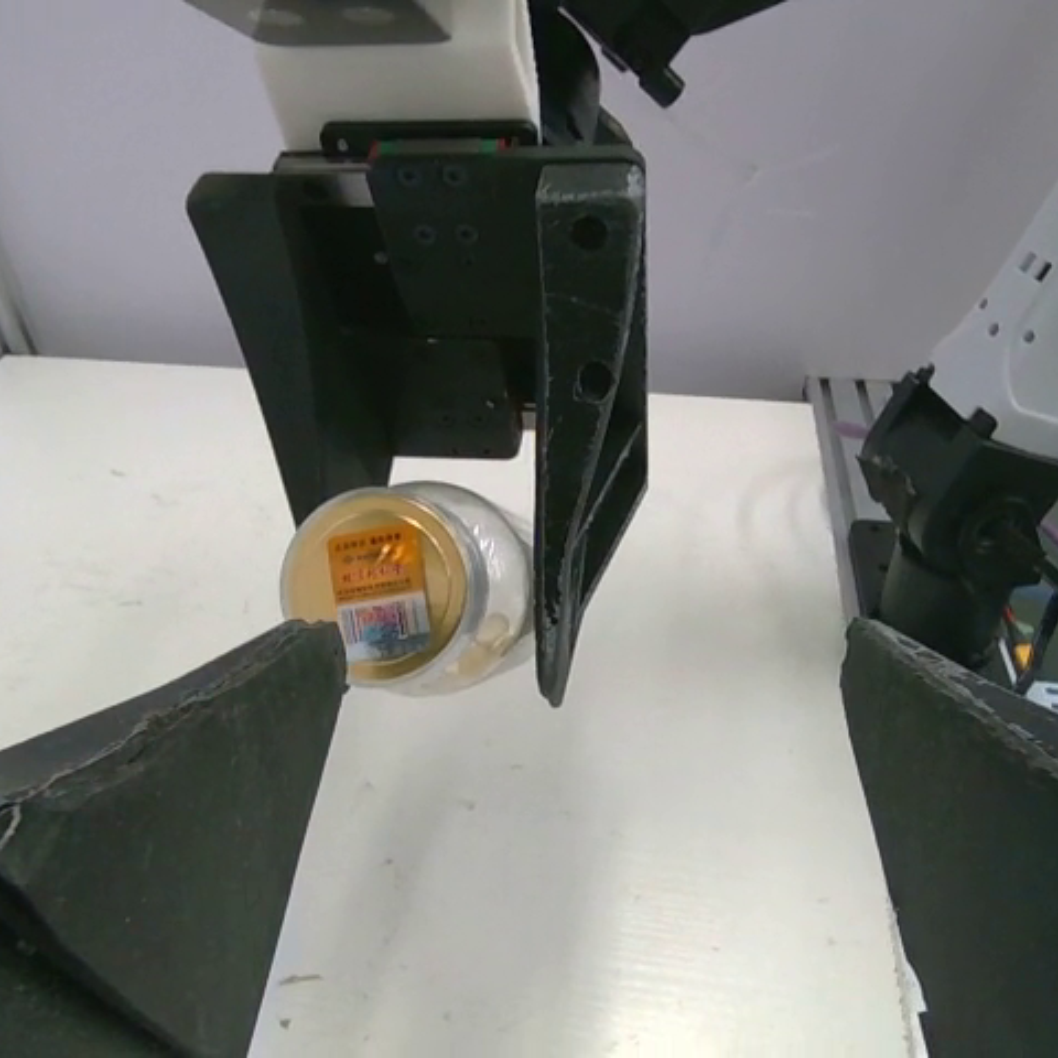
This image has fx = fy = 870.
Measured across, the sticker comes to two centimetres.
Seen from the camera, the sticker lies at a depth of seventeen centimetres.
